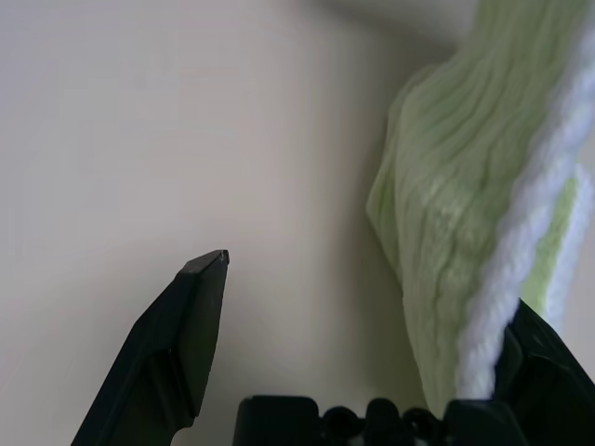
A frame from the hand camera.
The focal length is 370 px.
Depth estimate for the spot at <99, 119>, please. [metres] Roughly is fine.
The depth of the spot at <99, 119> is 0.25m.
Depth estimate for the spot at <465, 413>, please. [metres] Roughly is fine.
The depth of the spot at <465, 413> is 0.06m.
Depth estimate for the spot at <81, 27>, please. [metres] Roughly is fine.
The depth of the spot at <81, 27> is 0.30m.
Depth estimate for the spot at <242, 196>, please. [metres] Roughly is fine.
The depth of the spot at <242, 196> is 0.23m.
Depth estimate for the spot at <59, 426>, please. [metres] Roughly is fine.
The depth of the spot at <59, 426> is 0.16m.
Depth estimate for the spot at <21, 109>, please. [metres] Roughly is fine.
The depth of the spot at <21, 109> is 0.25m.
